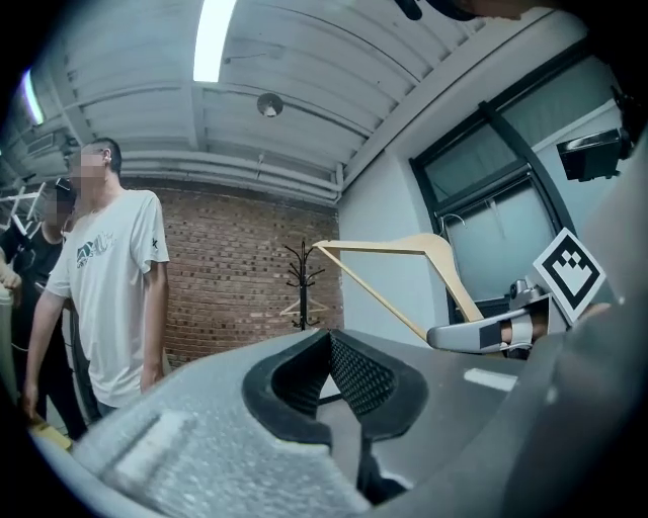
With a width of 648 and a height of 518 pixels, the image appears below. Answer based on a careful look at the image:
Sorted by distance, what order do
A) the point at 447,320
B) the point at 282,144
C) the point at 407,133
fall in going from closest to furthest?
the point at 447,320 → the point at 407,133 → the point at 282,144

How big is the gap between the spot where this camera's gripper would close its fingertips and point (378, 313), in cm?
136.6

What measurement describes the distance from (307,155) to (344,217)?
874 millimetres

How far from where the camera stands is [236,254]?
1.371 metres

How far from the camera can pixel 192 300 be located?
3.559 feet

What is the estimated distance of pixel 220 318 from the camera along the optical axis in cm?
117.0

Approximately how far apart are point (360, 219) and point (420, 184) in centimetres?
69.6

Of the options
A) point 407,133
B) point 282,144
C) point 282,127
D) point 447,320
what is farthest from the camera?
point 282,144

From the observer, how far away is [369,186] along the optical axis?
1.554 m

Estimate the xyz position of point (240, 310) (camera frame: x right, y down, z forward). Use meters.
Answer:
(-0.803, 0.489, 1.273)

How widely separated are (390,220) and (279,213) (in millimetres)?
1187

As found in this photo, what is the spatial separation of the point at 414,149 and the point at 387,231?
0.880 m

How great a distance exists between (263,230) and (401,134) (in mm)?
1665

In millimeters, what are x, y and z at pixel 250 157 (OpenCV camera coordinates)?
(-873, -1154, 1462)

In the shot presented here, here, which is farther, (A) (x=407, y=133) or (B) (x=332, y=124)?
(B) (x=332, y=124)

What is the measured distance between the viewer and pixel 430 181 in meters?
1.248

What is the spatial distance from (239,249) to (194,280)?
20.35 inches

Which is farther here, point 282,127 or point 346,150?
point 346,150

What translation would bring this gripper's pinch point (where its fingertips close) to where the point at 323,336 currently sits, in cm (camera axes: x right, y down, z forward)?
(-1.0, 0.1, -1.2)

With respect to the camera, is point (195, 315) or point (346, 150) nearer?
point (195, 315)

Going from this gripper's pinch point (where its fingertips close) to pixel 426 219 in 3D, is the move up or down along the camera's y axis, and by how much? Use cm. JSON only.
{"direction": "up", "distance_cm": 36.7}

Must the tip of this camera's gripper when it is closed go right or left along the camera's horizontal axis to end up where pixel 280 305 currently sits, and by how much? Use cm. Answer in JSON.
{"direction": "left", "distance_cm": 46.8}

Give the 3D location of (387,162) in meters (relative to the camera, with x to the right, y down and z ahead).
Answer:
(0.601, -0.951, 1.319)

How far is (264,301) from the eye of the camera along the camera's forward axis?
1.398 m

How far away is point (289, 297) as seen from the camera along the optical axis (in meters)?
1.520

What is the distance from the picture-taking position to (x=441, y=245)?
212mm

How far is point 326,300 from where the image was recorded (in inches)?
66.71
